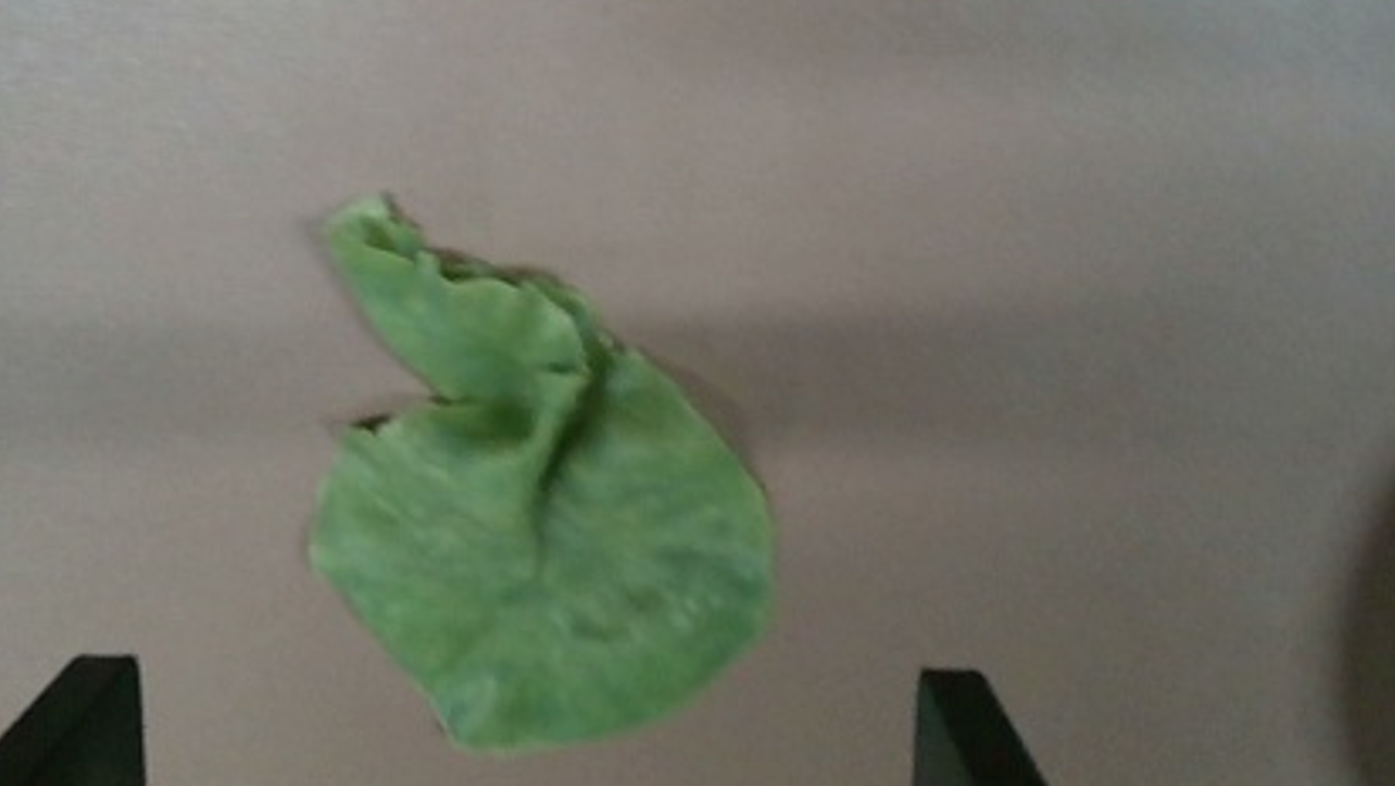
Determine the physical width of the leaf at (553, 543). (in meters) Roughly 0.130m.
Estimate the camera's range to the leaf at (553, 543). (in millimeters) It's roughly 319mm from the lens.
